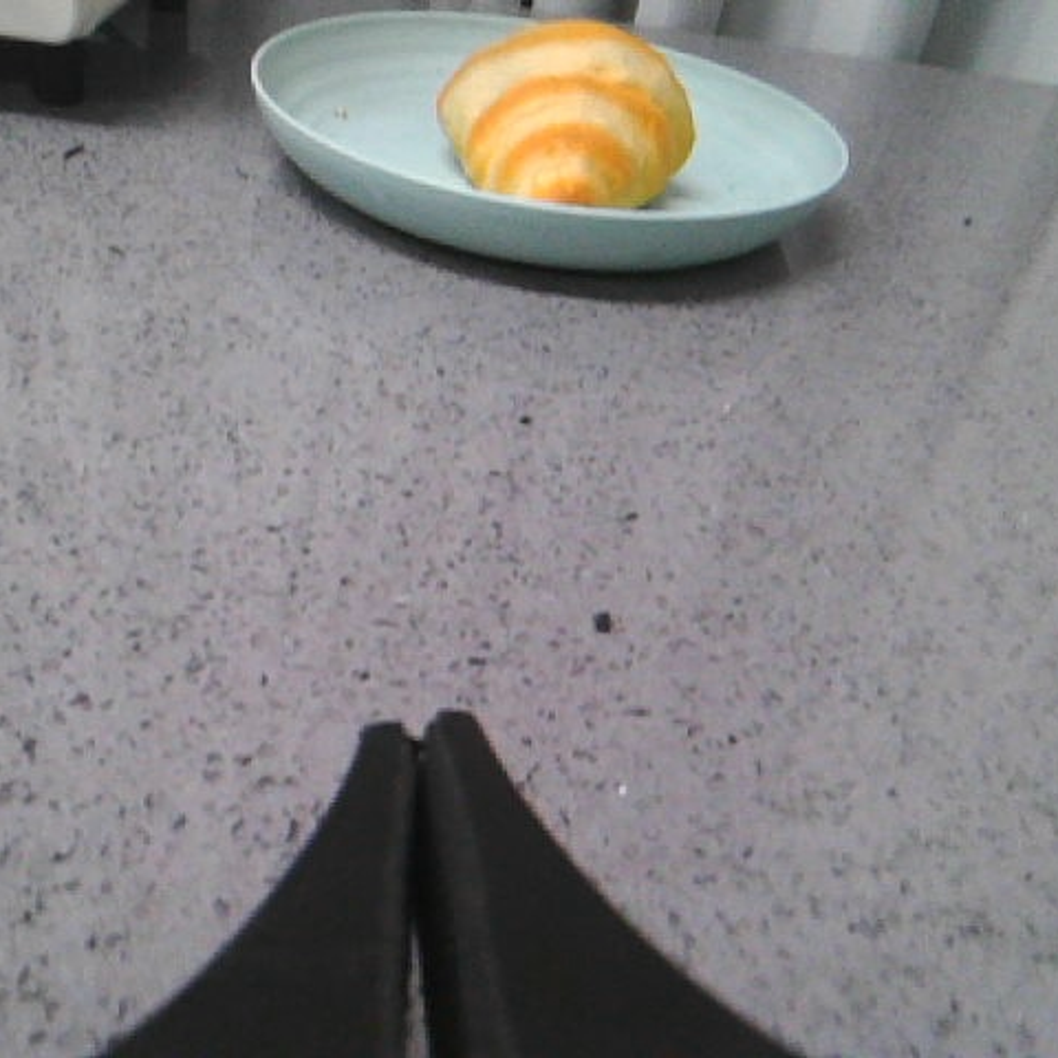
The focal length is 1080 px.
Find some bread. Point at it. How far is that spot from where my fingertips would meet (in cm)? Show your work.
Where the fingertips would meet: at (433, 799), depth ≈ 11.7 cm
Bread: at (571, 115), depth ≈ 32.4 cm
Ahead = object depth − fingertip depth = 32.4 − 11.7 = 20.7 cm
Right of the fingertips ≈ 4.2 cm
Down from the fingertips ≈ -14.9 cm
Distance = √(ahead² + right² + down²) = √(20.7² + 4.2² + (-14.9)²) = 25.8 cm
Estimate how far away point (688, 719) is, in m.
0.184
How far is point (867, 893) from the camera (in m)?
0.161
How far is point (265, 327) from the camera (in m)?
0.275
